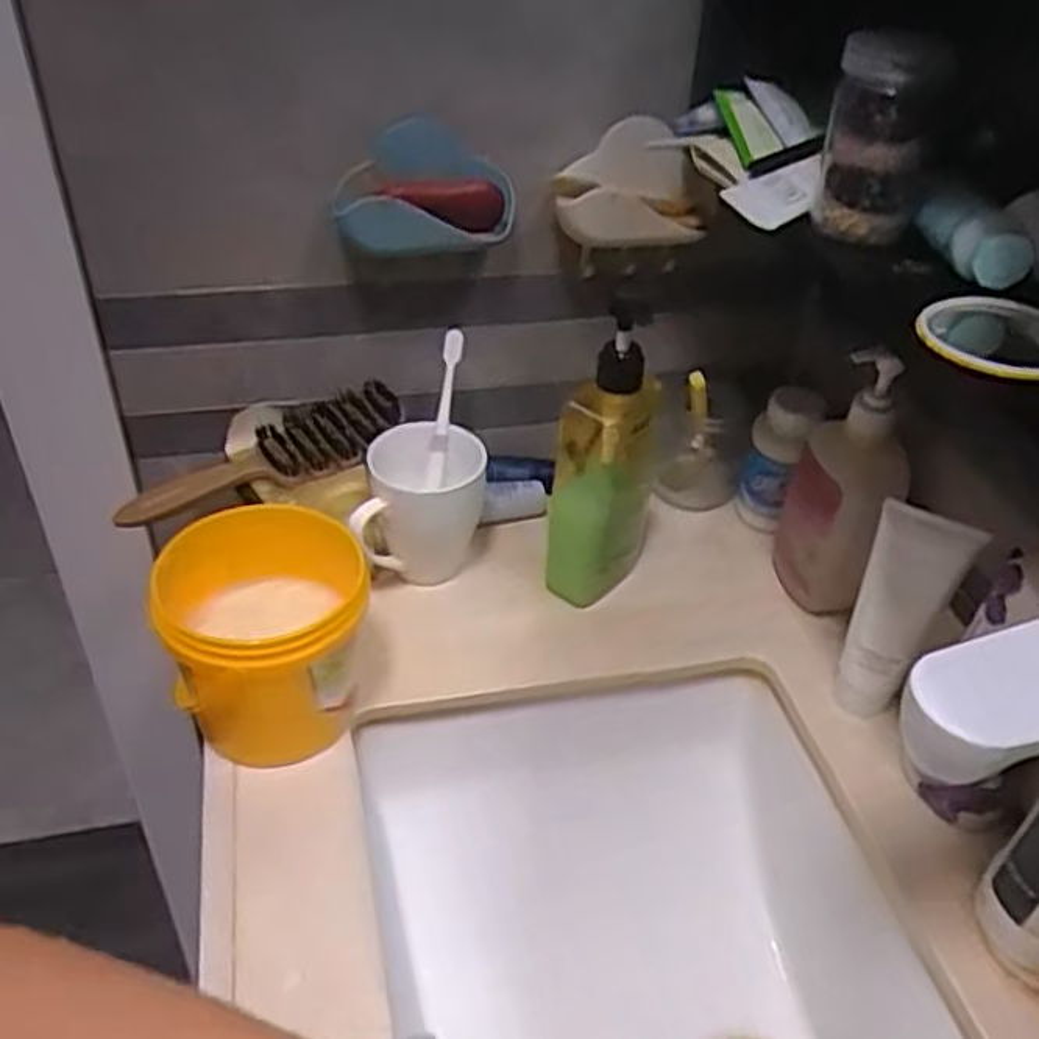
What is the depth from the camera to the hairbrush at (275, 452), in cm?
68.6
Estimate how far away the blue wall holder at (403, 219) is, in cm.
63.8
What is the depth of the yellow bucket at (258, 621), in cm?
59.4
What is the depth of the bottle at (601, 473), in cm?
67.8
